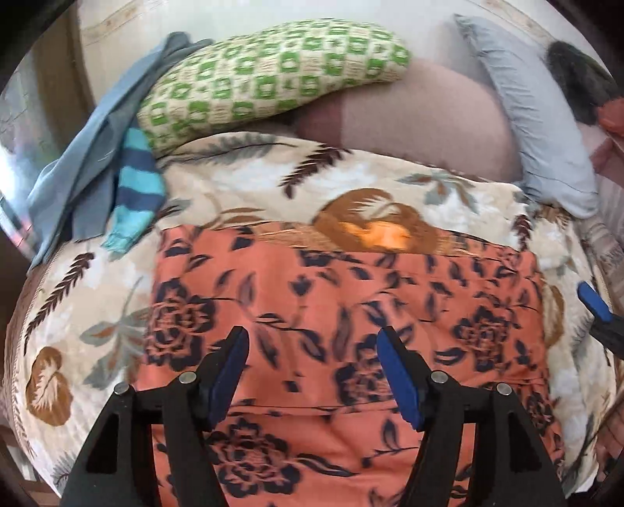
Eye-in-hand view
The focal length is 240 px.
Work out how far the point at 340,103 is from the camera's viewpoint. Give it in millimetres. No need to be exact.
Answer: 381mm
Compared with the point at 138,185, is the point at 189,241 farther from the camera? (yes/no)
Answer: No
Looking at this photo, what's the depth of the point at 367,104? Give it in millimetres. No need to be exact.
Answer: 374mm
